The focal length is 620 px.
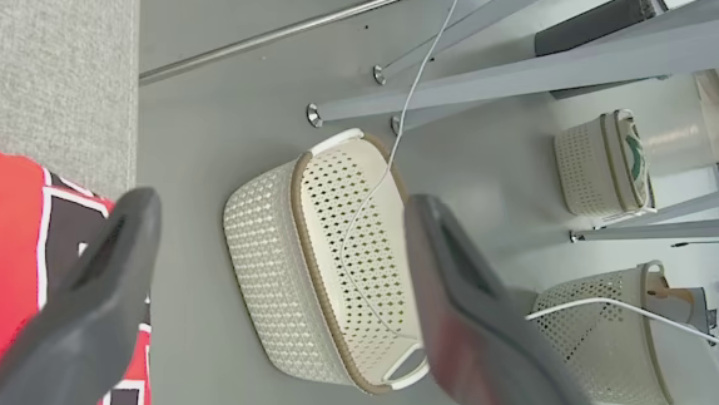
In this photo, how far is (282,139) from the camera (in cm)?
102.9

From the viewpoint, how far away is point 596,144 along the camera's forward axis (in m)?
1.89

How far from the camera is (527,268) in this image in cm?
170.8

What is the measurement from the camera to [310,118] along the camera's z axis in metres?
1.11

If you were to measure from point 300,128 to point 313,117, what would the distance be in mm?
45

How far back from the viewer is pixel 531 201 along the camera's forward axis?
1807 millimetres

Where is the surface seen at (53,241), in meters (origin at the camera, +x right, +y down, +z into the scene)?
(-0.095, 0.013, 0.182)

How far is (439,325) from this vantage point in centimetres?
9.0

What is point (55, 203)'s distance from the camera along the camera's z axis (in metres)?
0.18

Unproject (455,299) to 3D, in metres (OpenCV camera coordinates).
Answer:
(0.012, 0.013, 0.087)

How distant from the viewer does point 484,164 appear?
160.1cm

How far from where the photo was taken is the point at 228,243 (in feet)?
2.86

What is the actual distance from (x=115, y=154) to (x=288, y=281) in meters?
0.58

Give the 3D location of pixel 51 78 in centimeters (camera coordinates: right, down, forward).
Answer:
(-11.9, -4.8, 22.2)
